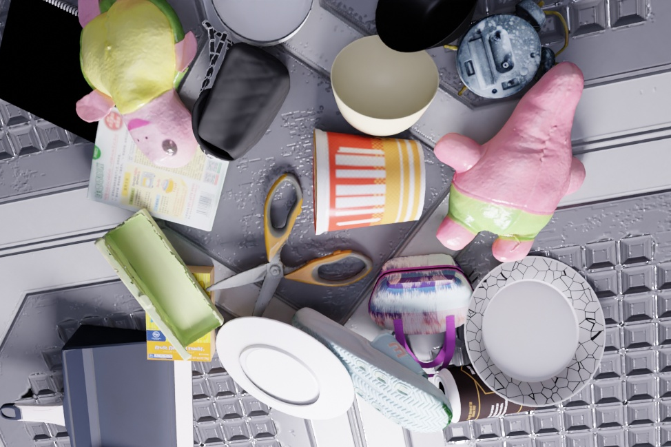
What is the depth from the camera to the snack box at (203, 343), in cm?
87.7
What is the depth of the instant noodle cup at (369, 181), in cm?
74.9
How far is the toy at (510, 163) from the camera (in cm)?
72.0
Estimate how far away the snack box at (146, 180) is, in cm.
81.2
